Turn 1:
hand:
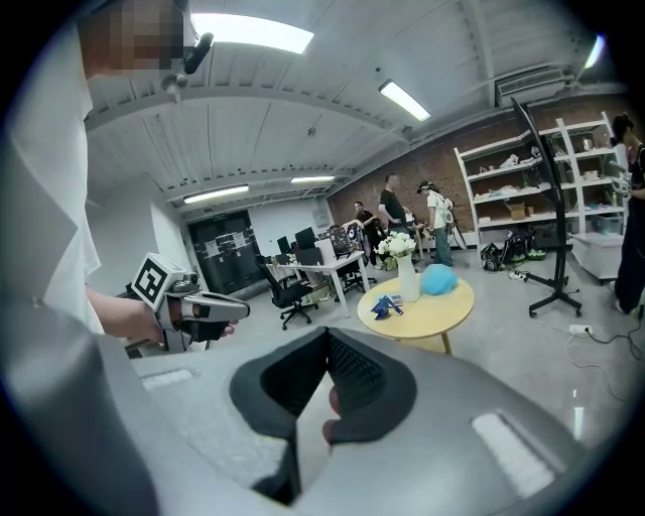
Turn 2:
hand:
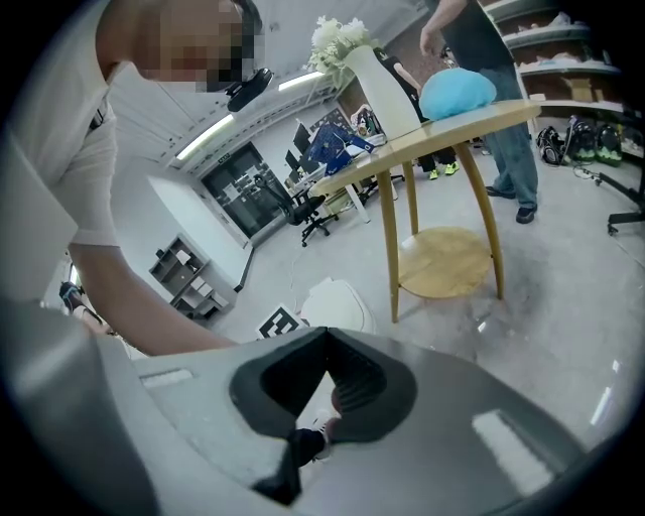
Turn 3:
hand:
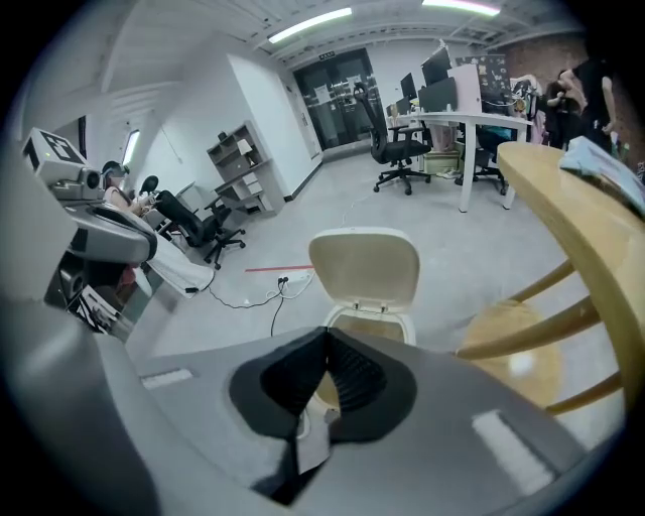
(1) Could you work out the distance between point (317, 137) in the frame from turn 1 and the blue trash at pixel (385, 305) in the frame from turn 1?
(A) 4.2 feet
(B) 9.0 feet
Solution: B
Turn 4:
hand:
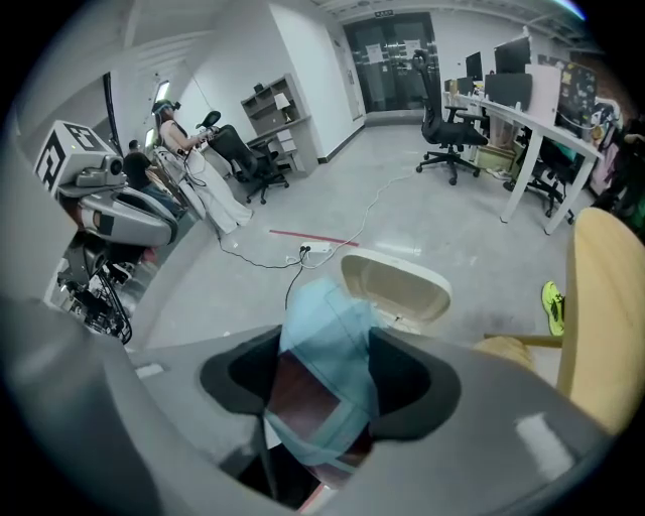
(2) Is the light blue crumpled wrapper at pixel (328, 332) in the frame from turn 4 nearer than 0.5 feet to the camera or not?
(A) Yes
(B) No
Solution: A
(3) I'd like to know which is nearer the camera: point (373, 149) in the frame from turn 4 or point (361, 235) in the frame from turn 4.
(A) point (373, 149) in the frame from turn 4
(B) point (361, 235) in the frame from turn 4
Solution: B
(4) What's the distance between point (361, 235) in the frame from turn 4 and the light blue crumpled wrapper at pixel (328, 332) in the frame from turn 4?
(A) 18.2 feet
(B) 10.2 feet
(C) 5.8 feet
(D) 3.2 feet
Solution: D
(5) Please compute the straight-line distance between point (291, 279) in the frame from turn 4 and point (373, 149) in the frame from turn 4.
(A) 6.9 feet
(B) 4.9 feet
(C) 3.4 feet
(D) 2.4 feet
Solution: A
